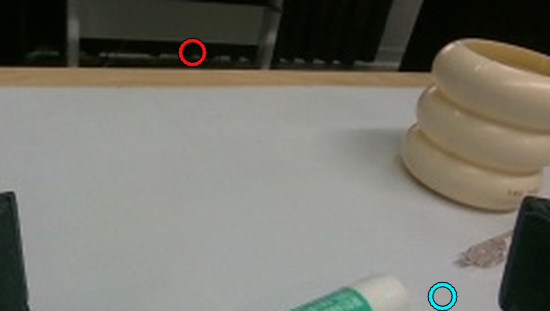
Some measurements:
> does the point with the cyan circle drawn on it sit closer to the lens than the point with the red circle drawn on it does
yep
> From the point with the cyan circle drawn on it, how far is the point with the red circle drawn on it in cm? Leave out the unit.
216.6
